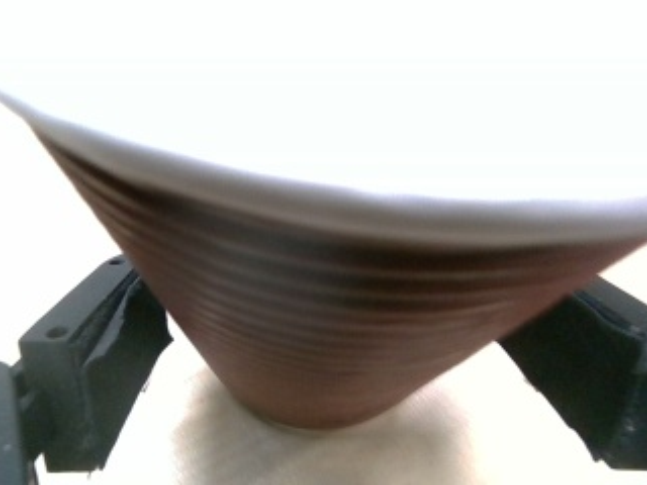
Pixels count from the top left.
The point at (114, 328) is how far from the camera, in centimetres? approx. 6.9 cm
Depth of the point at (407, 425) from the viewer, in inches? approx. 4.9 in
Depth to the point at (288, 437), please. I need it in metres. approx. 0.119 m
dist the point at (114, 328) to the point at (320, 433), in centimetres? approx. 7.2 cm
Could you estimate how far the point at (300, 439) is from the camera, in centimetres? approx. 11.9 cm
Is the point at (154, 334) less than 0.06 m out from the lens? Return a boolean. false
